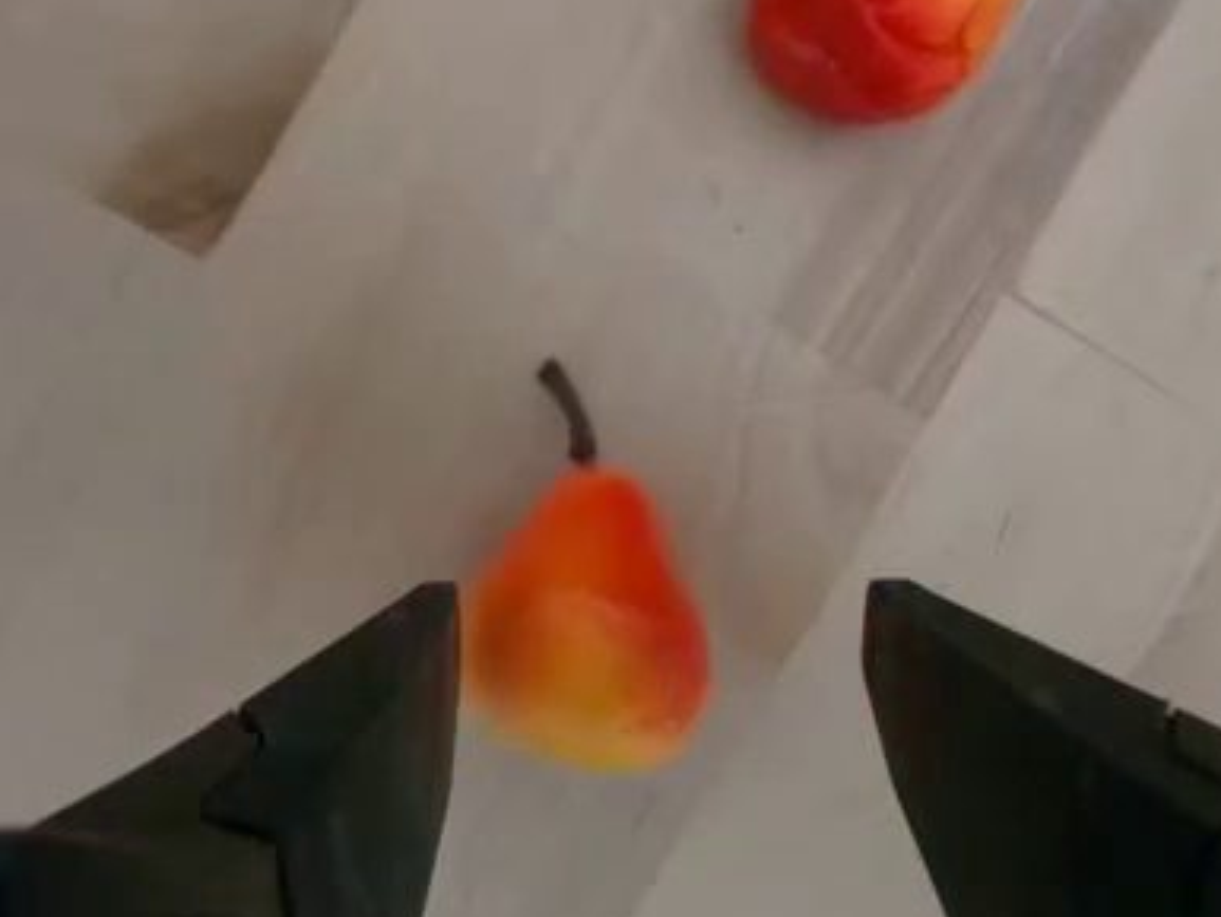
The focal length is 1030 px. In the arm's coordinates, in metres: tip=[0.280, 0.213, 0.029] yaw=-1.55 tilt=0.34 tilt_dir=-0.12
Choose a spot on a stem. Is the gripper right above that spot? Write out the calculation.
Stem: pixel (575, 423)
Spot straight below the gripper: (645, 606)
Gap right in the picture ≈ -0.008 m
Gap up in the picture ≈ 0.020 m
Picture right, in the arm's axes = (cos(yaw), sin(yaw)) = (cos(-1.55), sin(-1.55)) = (0.021, -1.000)
Picture up, in the arm's axes = (-sin(yaw), cos(yaw)) = (1.000, 0.021)
Move = gap right · picture right + gap up · picture up = -0.008 · (0.021, -1.000) + 0.020 · (1.000, 0.021) = (0.020, 0.008) m
Target = tip + move = (0.280, 0.213) + (0.020, 0.008) = (0.300, 0.221) m
Distance to move = √(0.020² + 0.008²) = 0.022 m
Lined up (within 0.02 m)? 0.022 ≥ 0.02, so no
